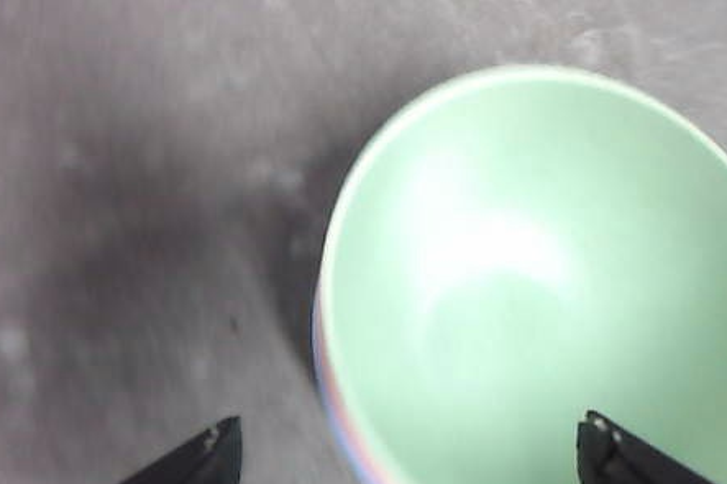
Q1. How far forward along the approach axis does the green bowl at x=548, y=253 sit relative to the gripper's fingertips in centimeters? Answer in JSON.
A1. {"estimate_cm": 17.8}

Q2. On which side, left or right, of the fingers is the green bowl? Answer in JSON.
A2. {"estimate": "right"}

